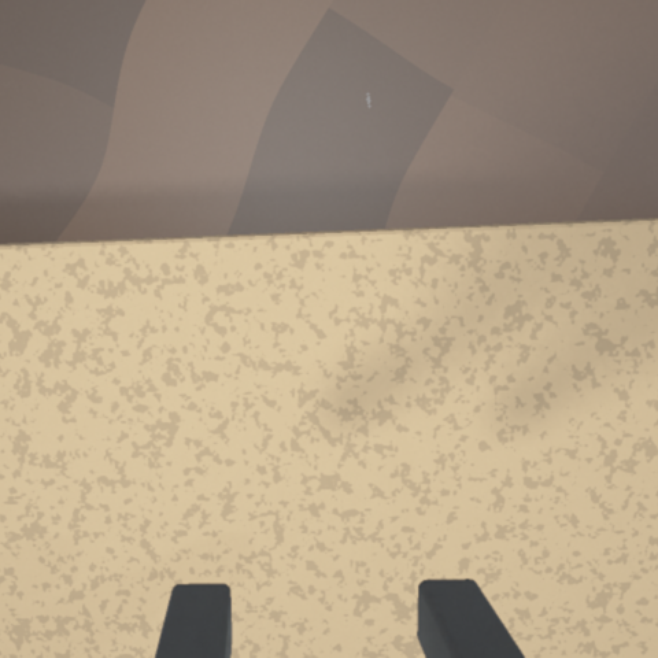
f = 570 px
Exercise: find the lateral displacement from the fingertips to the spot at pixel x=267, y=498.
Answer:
Left: 9 millimetres
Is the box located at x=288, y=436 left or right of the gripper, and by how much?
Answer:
Left: 4 millimetres
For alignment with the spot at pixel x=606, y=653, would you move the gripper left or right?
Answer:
Right
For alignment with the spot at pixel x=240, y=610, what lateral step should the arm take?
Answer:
Left: 16 millimetres
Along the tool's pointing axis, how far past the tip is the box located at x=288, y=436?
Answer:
50 millimetres
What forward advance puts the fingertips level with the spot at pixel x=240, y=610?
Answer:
53 millimetres
